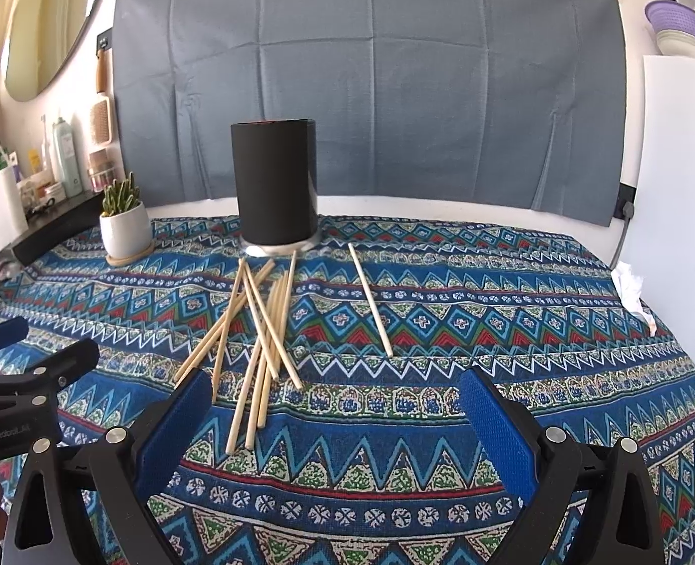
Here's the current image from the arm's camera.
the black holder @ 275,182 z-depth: 33.4 centimeters.
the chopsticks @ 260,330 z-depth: 23.9 centimeters.
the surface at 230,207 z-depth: 59.6 centimeters.
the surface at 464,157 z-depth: 51.7 centimeters.
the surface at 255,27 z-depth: 40.4 centimeters.
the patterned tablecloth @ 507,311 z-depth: 28.0 centimeters.
